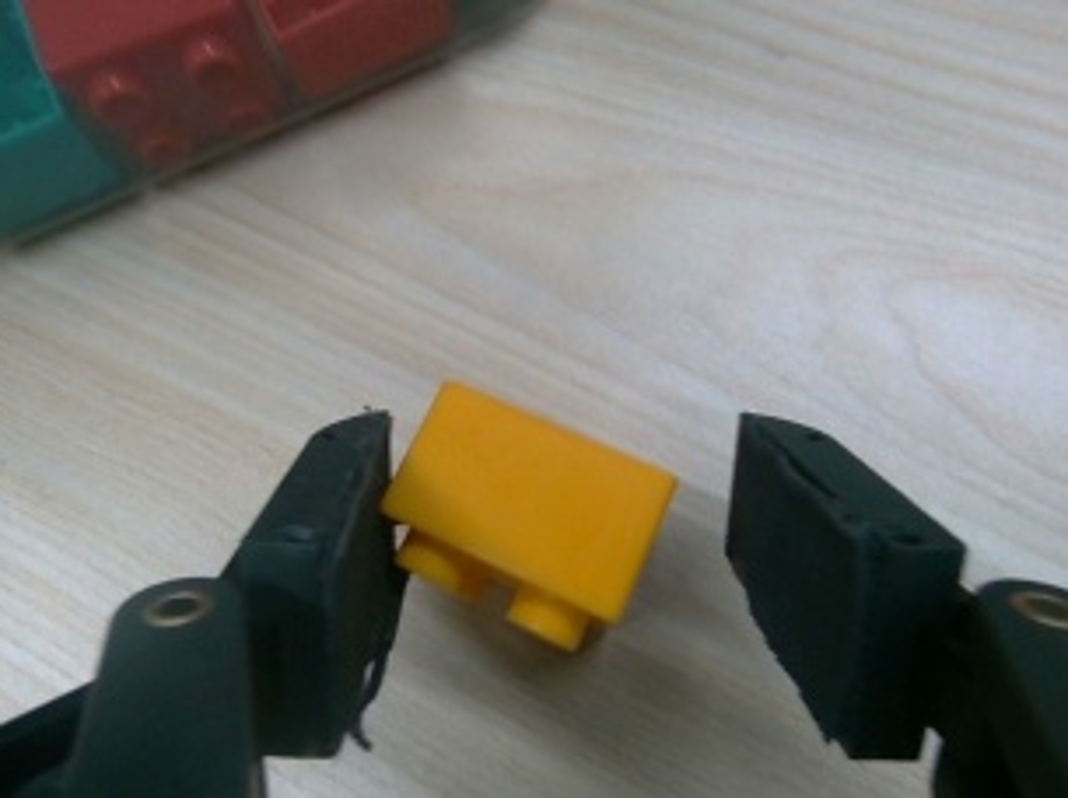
To fit around the orange toy brick seen at <530, 509>, the fingers should spread 0.018 m.
As far as I can tell, the orange toy brick seen at <530, 509> is 0.083 m from the camera.
Measured end to end, the orange toy brick seen at <530, 509> is approximately 0.029 m.
